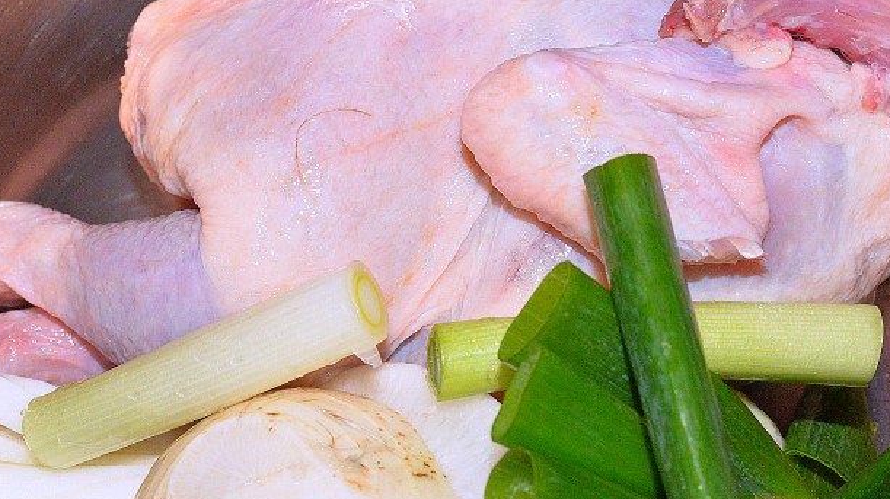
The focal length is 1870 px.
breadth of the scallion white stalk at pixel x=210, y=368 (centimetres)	1.8
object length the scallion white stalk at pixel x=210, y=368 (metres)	0.089
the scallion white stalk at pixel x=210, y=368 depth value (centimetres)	43.5
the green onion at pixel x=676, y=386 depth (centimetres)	39.6
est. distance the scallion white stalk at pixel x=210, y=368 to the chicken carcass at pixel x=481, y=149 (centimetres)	8.2
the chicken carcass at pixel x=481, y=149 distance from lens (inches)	17.5
